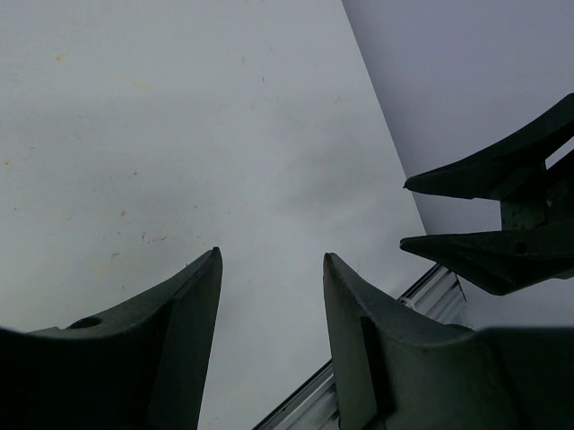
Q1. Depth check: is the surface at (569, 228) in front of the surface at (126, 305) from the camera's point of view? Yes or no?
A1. no

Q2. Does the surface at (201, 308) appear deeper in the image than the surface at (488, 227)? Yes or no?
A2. no

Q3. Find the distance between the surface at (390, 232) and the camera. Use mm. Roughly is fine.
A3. About 583 mm.

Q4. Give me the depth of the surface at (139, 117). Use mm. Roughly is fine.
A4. 350 mm from the camera.

